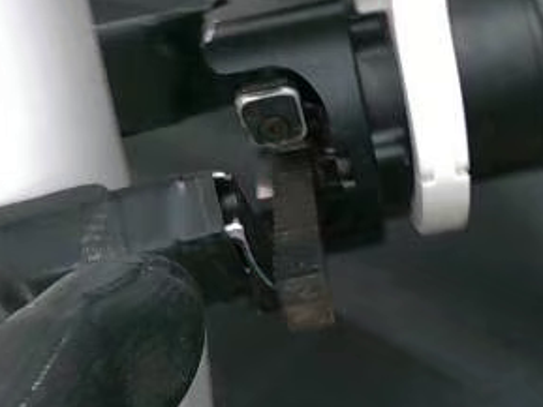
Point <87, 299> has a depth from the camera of 0.08m.
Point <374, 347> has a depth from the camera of 0.25m.
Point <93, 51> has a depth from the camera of 0.15m.
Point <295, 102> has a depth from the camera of 0.14m.
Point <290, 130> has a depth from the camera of 0.15m.
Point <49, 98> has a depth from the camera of 0.15m.
